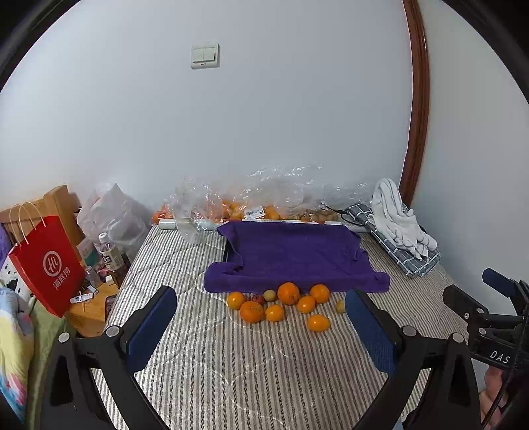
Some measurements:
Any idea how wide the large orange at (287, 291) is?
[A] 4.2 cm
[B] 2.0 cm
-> [A] 4.2 cm
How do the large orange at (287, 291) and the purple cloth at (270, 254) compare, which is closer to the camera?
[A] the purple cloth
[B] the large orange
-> [B] the large orange
